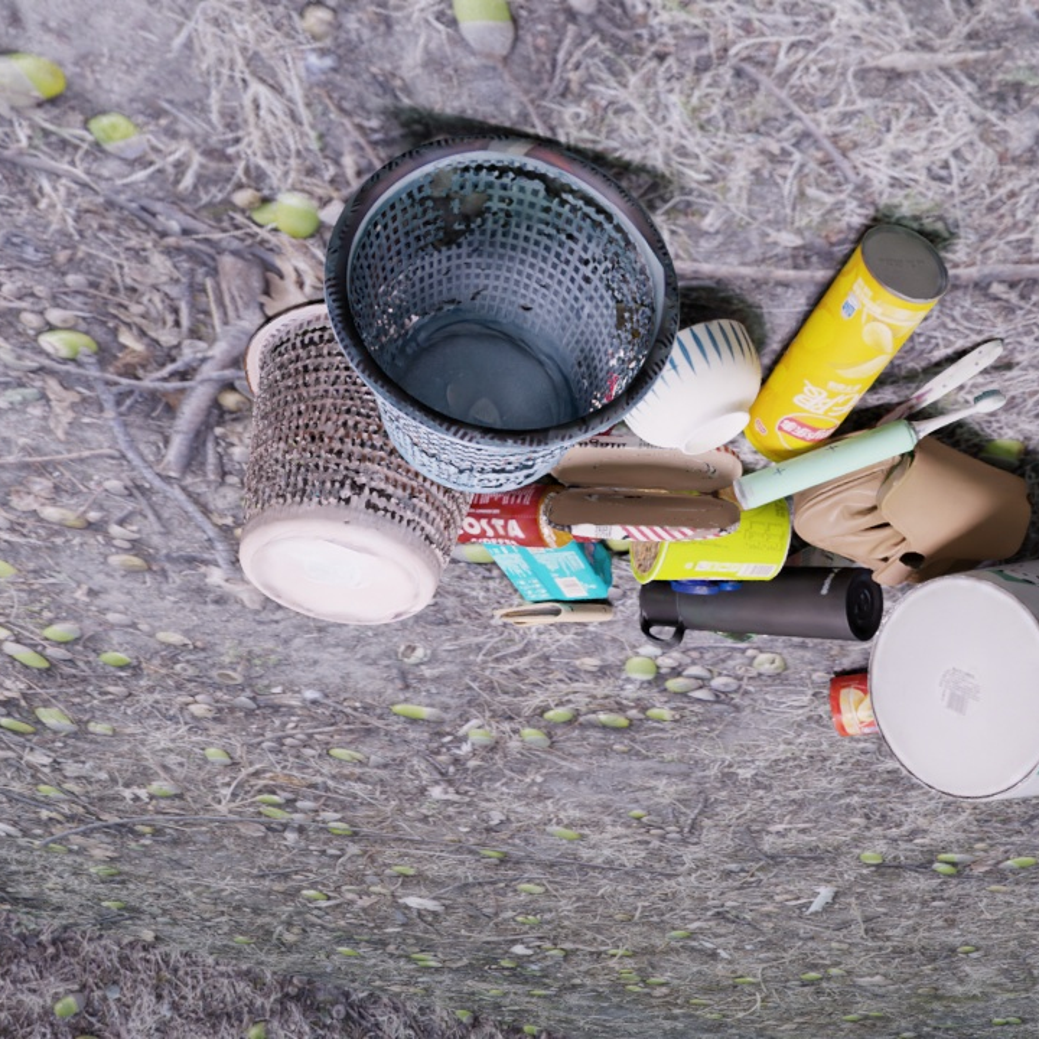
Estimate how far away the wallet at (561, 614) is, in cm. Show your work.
Edge pixels: (494, 615), (613, 610)
Actual size parallel to the image plane ≈ 12.2 cm
Size in pixels = √((613 − 494)² + (615 − 610)²) = 119 px
Focal length ≈ 1320 px
Distance = focal length × actual size ÷ size in pixels = 1320 × 12.2 ÷ 119 = 135.3 cm
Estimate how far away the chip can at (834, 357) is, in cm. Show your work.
Edge pixels: (922, 235), (771, 459)
Actual size parallel to the image plane ≈ 20.3 cm
Size in pixels = √((922 − 771)² + (459 − 235)²) = 270 px
Distance = focal length × actual size ÷ size in pixels = 1320 × 20.3 ÷ 270 = 99.2 cm
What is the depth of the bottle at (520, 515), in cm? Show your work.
Edge pixels: (456, 538), (584, 538)
Actual size parallel to the image plane ≈ 11.5 cm
Size in pixels = 584 − 456 = 128 px
Distance = focal length × actual size ÷ size in pixels = 1320 × 11.5 ÷ 128 = 118.6 cm
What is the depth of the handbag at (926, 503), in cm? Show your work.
Edge pixels: (804, 541), (1025, 481)
Actual size parallel to the image plane ≈ 19.7 cm
Size in pixels = √((1025 − 804)² + (541 − 481)²) = 229 px
Distance = focal length × actual size ÷ size in pixels = 1320 × 19.7 ÷ 229 = 113.6 cm
